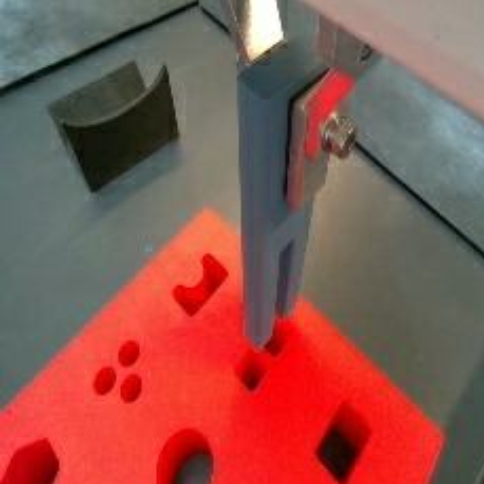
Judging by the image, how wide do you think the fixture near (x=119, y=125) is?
About 12.2 cm
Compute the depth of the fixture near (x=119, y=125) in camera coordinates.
About 36.7 cm
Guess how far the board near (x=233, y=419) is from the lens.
About 21.8 cm
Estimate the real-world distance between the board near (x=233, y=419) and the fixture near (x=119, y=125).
About 27.5 cm
